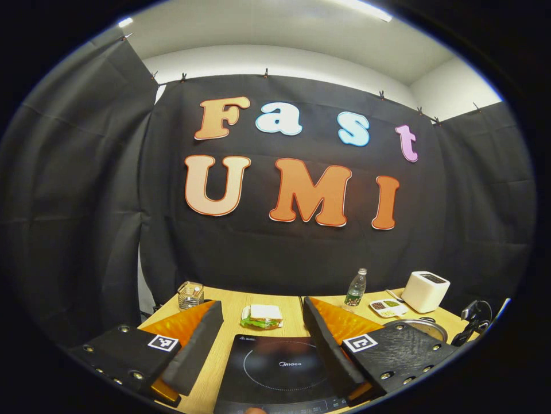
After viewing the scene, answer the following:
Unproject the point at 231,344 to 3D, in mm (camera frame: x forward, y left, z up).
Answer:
(365, 114, -439)

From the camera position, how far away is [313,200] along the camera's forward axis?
82.6cm

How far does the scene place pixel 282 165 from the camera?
81.8 cm

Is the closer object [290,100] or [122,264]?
[122,264]

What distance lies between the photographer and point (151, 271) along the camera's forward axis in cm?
71.7

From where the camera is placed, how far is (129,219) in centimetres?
63.5

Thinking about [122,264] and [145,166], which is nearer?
[122,264]

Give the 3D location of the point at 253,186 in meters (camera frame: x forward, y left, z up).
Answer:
(0.816, 0.096, 0.107)

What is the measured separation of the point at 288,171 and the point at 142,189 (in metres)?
0.715

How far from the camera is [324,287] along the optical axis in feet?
2.811

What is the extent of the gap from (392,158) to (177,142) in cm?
116.0

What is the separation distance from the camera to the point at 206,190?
0.824 meters

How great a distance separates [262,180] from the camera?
81.5 cm

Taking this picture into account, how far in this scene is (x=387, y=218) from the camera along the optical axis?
82.4 centimetres

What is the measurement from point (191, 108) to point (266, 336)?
1.232 meters

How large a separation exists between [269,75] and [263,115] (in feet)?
1.202

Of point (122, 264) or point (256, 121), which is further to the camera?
point (256, 121)

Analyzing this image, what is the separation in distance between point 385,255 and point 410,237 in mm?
202

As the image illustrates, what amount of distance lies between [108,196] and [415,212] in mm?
1520

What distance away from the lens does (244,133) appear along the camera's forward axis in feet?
2.716

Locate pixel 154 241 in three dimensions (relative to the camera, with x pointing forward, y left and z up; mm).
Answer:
(745, 592, -192)
